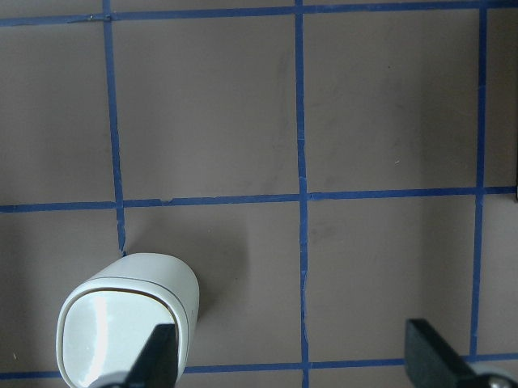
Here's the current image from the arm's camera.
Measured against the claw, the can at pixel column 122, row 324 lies left.
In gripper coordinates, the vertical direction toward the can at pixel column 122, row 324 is down.
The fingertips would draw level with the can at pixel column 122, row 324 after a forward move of 8.5 in.
